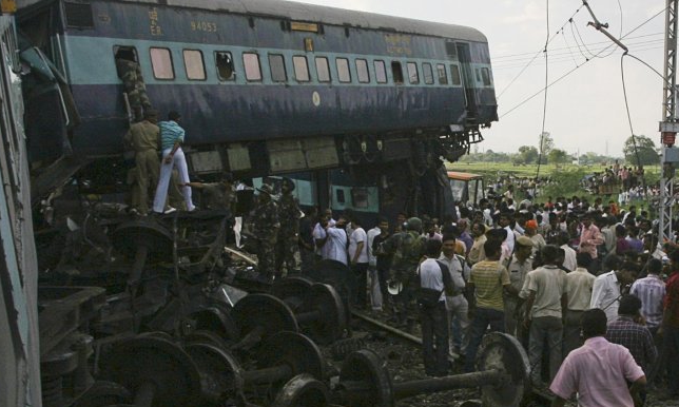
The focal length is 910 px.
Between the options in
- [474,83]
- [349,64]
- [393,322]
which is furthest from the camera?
[474,83]

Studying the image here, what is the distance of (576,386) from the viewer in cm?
624

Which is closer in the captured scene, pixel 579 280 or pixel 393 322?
pixel 579 280

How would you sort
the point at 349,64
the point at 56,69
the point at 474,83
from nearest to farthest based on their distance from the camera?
the point at 56,69, the point at 349,64, the point at 474,83

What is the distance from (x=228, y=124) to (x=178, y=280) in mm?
6236

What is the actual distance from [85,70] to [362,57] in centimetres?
788

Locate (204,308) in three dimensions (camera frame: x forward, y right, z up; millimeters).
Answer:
(10369, -1562, -1210)

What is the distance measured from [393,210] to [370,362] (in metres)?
15.3

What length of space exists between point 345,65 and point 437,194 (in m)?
6.81

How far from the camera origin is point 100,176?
1411 cm

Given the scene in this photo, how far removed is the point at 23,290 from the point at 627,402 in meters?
4.39

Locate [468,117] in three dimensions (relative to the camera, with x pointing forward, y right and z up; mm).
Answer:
(24639, 3431, 2290)

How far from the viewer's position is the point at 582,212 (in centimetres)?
2486

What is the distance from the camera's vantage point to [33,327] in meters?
3.57

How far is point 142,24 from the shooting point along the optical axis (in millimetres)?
13640

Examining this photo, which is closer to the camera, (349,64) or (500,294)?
(500,294)

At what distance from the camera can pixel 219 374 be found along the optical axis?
8068mm

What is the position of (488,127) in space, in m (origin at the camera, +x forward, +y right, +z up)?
(26.10, 4.19, 2.15)

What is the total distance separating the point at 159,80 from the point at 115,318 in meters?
5.92

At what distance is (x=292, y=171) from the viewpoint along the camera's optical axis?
1774 cm

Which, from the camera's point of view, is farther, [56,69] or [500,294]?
[56,69]

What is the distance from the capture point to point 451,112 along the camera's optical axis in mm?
23484

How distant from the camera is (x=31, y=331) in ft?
10.7
